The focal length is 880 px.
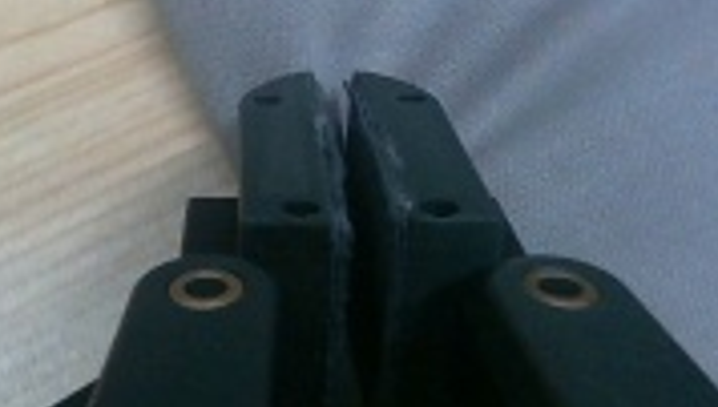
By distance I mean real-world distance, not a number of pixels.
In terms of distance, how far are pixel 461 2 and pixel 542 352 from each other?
0.063 metres

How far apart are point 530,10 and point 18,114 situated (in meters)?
0.073

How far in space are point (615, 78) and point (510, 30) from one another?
0.014 metres

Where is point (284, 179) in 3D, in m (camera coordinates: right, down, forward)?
(-0.007, -0.002, 0.083)

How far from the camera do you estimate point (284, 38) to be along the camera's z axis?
0.112 metres

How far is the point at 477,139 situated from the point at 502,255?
29 mm

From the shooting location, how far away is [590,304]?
0.243ft

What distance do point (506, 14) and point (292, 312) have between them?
0.058m

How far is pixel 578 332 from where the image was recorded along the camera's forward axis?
2.78 inches

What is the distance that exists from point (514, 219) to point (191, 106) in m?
0.046

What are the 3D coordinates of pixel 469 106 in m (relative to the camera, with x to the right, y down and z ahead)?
(0.013, -0.012, 0.109)

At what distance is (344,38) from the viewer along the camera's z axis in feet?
0.371

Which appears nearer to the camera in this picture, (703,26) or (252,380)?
(252,380)

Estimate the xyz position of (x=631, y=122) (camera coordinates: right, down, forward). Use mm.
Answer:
(32, -10, 109)

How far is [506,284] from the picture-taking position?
0.076 m

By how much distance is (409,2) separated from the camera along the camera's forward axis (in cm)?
11.8

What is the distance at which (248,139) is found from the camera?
0.291 feet

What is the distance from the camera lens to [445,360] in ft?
0.269

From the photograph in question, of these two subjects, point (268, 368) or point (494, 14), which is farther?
point (494, 14)

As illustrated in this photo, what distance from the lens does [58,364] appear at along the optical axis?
4.14 inches
